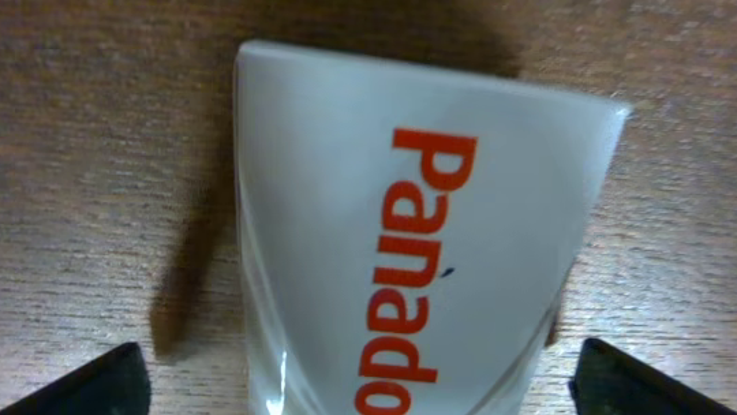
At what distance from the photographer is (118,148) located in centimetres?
8.6

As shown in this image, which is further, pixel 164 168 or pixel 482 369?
pixel 164 168

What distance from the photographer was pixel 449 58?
8.1 cm

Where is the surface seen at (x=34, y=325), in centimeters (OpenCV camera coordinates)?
(-7.5, 2.7, 9.8)

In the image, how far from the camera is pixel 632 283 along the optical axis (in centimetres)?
10.0

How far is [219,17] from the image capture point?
78 millimetres

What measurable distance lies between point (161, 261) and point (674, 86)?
0.109 m

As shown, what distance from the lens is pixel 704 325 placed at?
0.104 meters

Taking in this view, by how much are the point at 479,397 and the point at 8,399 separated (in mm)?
112

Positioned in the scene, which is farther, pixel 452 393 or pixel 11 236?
pixel 11 236

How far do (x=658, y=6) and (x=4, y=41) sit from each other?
0.387 ft

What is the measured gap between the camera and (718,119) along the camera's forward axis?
0.087 meters

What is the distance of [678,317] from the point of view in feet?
0.339

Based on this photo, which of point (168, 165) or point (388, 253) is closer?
point (388, 253)

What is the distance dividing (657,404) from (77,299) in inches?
4.48

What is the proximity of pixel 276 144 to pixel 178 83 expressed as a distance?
0.126 ft

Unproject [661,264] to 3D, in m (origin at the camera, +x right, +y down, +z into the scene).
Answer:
(0.065, 0.013, 0.098)

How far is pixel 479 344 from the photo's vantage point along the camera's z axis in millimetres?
65

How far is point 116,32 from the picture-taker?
0.078m

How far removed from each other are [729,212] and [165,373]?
0.132 m

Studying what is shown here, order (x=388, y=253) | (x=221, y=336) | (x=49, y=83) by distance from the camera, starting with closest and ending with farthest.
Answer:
(x=388, y=253), (x=49, y=83), (x=221, y=336)

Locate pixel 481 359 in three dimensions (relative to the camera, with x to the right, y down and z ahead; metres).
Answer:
(0.017, 0.022, 0.065)

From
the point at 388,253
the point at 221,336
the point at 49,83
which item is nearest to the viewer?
the point at 388,253
